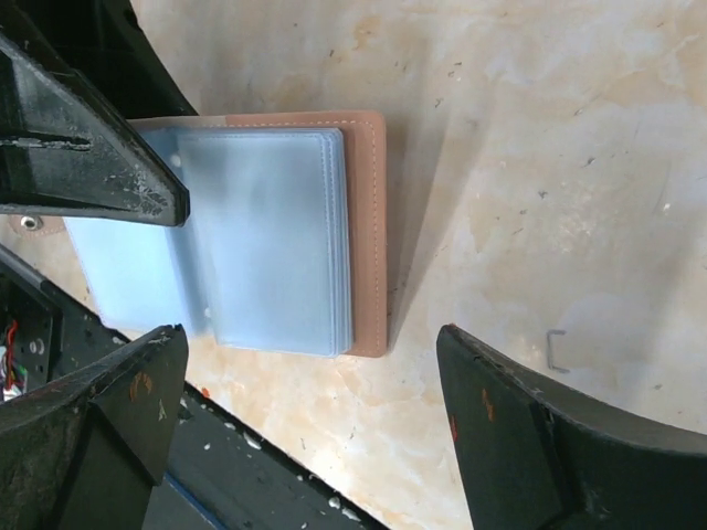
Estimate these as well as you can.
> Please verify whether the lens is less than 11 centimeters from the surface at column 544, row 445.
Yes
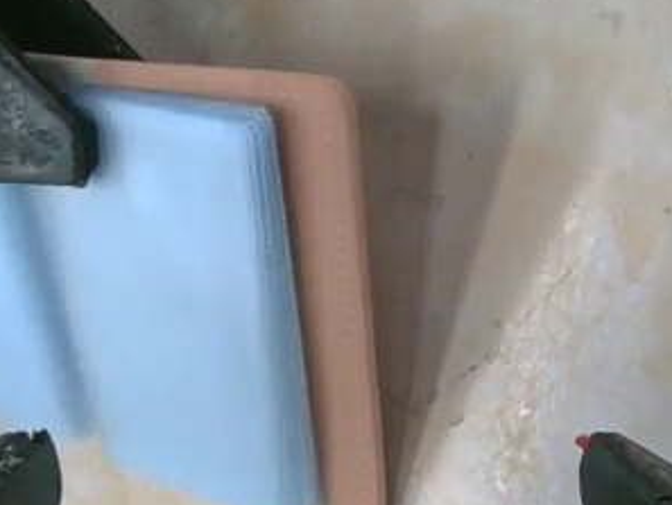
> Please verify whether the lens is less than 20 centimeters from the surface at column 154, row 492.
No
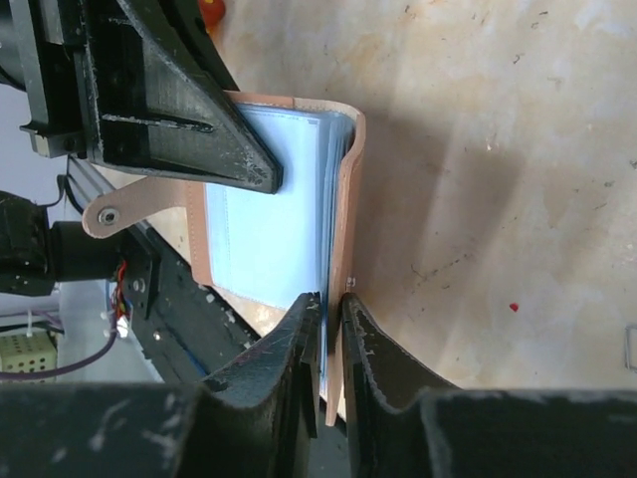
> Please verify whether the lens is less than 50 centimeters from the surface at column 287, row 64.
Yes
